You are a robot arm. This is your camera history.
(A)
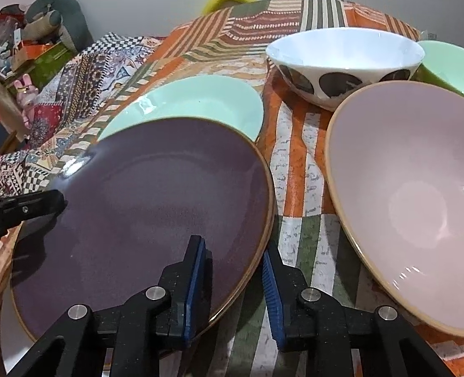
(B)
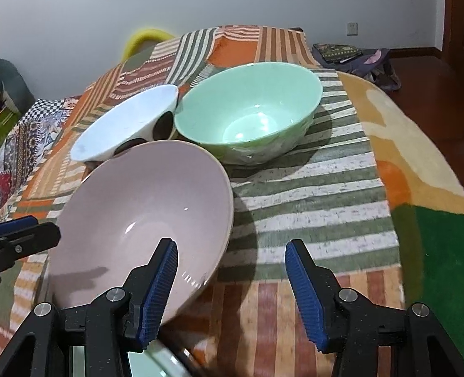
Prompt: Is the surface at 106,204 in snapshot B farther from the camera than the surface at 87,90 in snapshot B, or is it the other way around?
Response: surface at 87,90 in snapshot B

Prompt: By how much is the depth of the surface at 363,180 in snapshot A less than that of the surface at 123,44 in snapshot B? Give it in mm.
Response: 1092

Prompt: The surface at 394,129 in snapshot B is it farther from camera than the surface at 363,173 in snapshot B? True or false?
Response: true

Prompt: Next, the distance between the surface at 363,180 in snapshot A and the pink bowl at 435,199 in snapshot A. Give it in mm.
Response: 65

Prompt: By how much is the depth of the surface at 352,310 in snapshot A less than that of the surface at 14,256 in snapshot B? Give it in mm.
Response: 44

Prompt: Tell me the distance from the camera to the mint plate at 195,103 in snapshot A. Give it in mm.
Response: 272

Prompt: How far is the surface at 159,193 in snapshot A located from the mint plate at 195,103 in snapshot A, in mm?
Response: 143

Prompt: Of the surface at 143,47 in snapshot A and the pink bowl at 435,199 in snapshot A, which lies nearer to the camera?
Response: pink bowl at 435,199 in snapshot A

